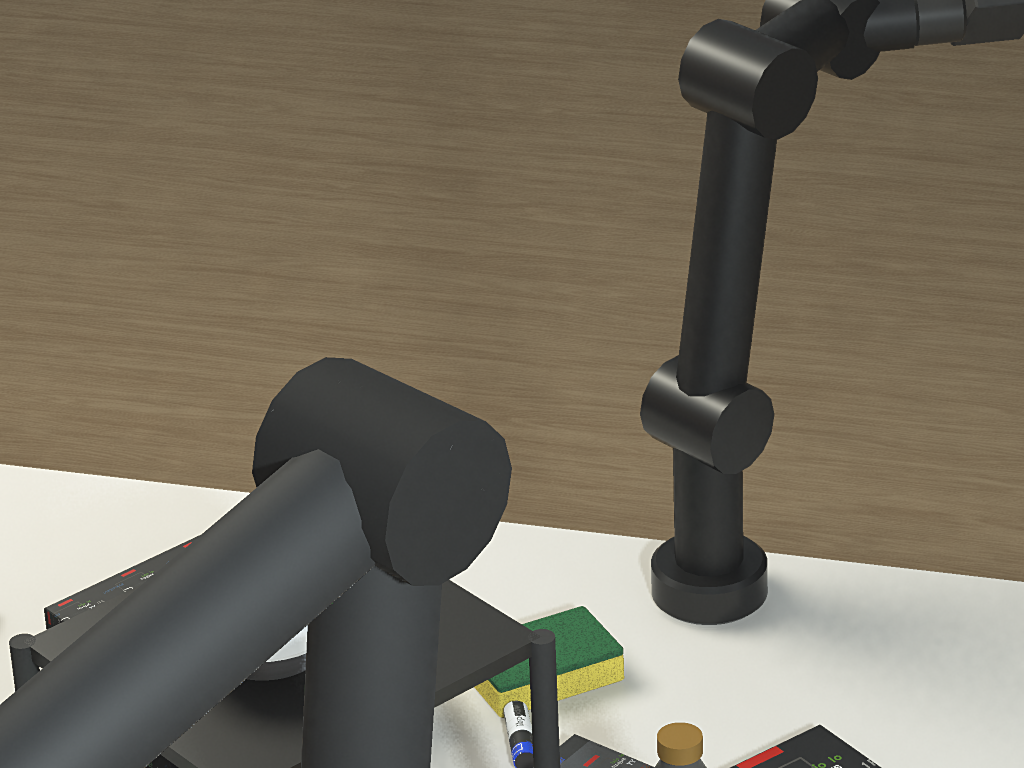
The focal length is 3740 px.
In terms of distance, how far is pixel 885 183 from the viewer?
5301 mm

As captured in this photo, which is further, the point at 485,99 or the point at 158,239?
the point at 485,99

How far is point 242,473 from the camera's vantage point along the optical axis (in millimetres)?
4690

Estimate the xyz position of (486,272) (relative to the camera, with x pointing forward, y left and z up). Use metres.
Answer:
(5.119, 0.035, 0.153)

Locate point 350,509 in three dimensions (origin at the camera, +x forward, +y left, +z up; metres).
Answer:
(2.010, 0.087, -0.068)

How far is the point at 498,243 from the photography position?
5190 mm

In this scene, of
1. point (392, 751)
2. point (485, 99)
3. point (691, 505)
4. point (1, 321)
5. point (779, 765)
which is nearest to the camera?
point (392, 751)

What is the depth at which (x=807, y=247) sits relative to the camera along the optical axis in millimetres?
5146

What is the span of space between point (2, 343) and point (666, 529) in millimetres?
1010

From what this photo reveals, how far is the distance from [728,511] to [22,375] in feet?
7.307

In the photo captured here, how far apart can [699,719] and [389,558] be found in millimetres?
807

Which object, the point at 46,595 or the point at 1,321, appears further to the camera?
the point at 1,321

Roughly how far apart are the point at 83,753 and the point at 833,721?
968mm

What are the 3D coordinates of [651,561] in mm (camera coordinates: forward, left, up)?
(2905, -108, -138)

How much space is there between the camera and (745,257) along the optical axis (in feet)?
9.050

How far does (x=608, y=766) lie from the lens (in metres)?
2.682

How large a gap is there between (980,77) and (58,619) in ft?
10.668

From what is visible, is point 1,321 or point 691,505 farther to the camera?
point 1,321

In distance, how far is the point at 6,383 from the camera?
490.8 cm

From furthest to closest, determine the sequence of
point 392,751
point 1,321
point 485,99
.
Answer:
1. point 485,99
2. point 1,321
3. point 392,751

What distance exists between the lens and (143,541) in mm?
3016

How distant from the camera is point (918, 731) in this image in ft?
9.029

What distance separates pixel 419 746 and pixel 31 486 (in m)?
1.051
